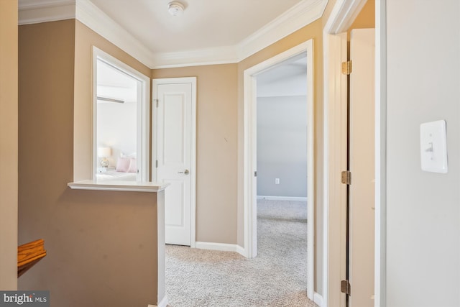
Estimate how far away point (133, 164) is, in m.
5.570
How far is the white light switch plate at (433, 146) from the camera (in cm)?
54.2
